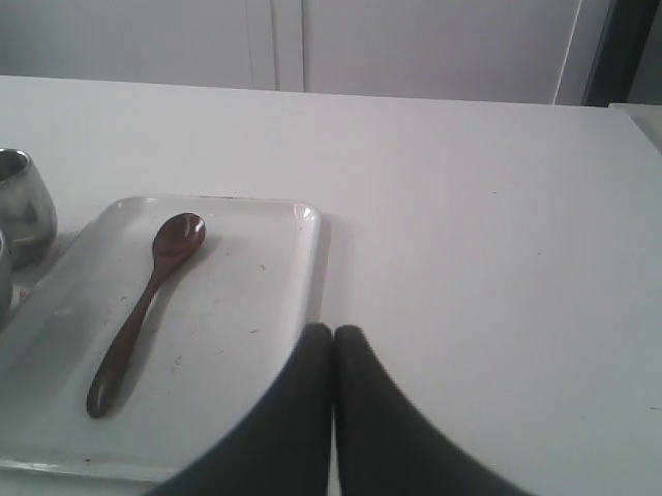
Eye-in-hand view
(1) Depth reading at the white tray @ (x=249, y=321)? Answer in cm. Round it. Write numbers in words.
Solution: Thirty-six centimetres
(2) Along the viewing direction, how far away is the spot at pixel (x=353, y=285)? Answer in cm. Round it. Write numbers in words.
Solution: Forty centimetres
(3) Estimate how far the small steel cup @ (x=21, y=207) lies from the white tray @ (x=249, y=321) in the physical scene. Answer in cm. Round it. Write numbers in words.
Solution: Twenty centimetres
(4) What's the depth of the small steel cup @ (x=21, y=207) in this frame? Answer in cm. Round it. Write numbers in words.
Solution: Forty centimetres
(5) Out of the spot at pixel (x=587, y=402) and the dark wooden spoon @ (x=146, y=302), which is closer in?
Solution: The spot at pixel (x=587, y=402)
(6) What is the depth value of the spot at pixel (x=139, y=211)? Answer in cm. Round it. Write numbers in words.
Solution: Forty-eight centimetres
